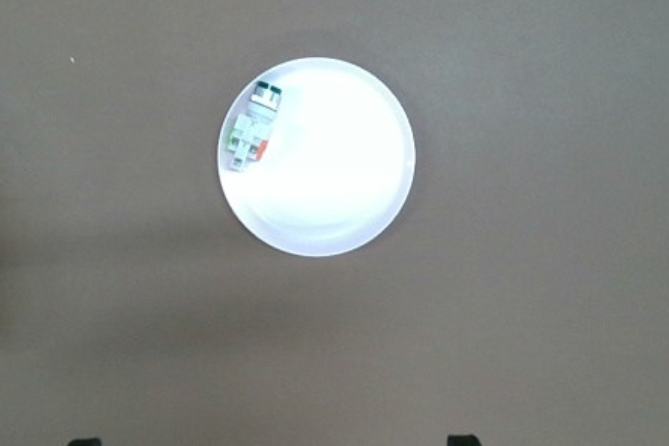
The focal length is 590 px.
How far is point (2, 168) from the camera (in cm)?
57.4
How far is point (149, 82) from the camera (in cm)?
55.8
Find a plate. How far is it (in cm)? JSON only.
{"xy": [329, 184], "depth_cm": 56.5}
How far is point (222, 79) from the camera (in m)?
0.556
